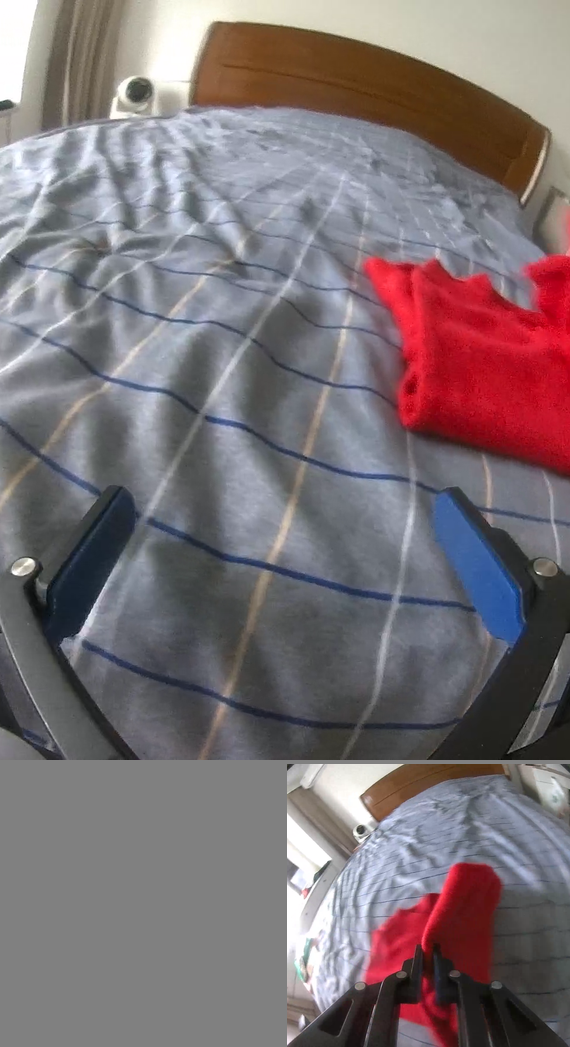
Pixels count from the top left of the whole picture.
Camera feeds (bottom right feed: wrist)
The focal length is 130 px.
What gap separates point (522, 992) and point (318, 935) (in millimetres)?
826

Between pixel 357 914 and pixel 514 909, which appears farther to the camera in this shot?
pixel 357 914

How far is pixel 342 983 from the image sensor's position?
11.01 inches

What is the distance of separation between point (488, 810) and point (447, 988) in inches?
27.10

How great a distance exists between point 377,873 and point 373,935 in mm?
303

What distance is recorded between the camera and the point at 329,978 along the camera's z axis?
0.318m

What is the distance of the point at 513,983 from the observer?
0.460 feet

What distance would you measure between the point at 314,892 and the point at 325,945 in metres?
1.623

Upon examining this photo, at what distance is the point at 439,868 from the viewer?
0.345 meters

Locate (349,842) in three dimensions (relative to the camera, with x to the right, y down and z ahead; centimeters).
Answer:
(-128.7, -106.2, 174.3)

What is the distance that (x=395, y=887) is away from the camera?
39.7 centimetres

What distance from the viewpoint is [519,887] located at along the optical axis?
215mm

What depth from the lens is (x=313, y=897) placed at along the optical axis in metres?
1.414

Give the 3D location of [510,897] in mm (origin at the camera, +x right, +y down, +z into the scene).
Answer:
(152, -16, 214)

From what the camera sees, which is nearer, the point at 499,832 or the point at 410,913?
the point at 410,913

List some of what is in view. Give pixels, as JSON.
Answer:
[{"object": "sweater", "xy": [459, 916]}]

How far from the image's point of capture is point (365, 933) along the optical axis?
338 millimetres

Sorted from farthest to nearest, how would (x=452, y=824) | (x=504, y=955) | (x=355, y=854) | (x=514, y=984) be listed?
(x=355, y=854) > (x=452, y=824) > (x=504, y=955) > (x=514, y=984)
